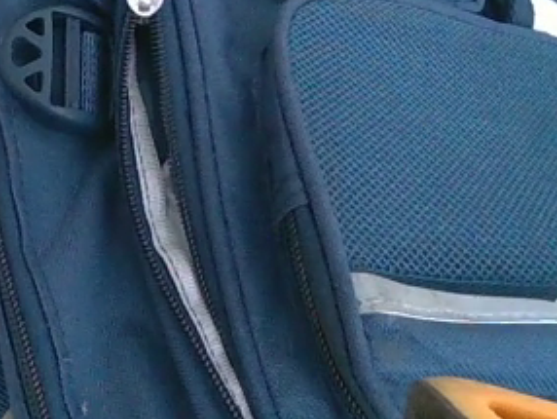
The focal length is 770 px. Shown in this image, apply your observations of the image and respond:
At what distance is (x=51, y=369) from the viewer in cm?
17.4

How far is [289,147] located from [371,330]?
45mm

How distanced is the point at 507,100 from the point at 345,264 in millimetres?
88

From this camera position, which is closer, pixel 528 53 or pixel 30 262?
pixel 30 262

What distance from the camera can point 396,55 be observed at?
0.699 feet

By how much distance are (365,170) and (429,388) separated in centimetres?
10.5

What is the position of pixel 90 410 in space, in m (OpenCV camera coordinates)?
(-0.045, 0.048, 0.181)

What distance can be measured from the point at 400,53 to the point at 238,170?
0.059 metres

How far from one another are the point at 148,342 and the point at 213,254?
0.029m

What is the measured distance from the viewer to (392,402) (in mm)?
167

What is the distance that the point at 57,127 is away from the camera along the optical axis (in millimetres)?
187

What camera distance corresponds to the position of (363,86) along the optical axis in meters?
0.202

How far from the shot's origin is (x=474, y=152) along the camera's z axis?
0.712 ft

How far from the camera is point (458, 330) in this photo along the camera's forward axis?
186 millimetres

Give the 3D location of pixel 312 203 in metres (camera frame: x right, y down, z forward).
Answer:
(0.007, -0.002, 0.177)

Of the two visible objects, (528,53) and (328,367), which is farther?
(528,53)

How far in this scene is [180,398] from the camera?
19.0cm

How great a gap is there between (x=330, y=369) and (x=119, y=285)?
0.055 meters

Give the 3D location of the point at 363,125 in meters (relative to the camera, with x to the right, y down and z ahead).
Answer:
(0.021, -0.021, 0.198)

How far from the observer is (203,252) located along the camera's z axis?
0.184m
